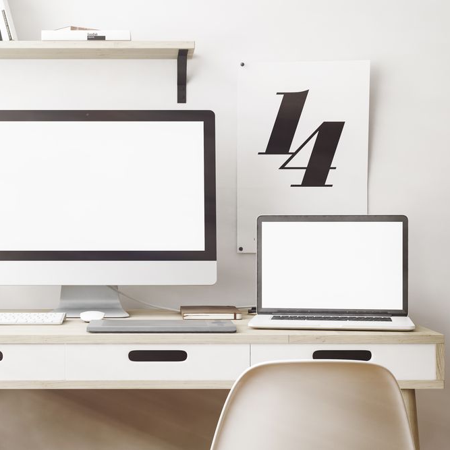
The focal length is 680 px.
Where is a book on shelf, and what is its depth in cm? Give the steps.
Position in the image: (84, 34)
Endpoints: (40, 34), (131, 34)
Size in the image = 131 − 40 = 91 px
Real size ≈ 23.3 cm
Distance from the camera = focal length × real size / size in the image = 680 × 23.3 / 91 = 174.1 cm
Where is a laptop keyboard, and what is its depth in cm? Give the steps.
Position in the image: (331, 318)
Endpoints: (272, 317), (390, 318)
Size in the image = √((390 − 272)² + (318 − 317)²) = 118 px
Real size ≈ 27.3 cm
Distance from the camera = focal length × real size / size in the image = 680 × 27.3 / 118 = 157.3 cm
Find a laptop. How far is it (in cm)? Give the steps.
Position in the image: (332, 273)
Endpoints: (258, 272), (406, 273)
Size in the image = √((406 − 258)² + (273 − 272)²) = 148 px
Real size ≈ 35.5 cm
Distance from the camera = focal length × real size / size in the image = 680 × 35.5 / 148 = 163.1 cm
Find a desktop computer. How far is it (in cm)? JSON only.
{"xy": [87, 202], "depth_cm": 168.4}
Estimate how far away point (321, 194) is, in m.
1.871
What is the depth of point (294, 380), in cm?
108.1
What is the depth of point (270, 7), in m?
1.882
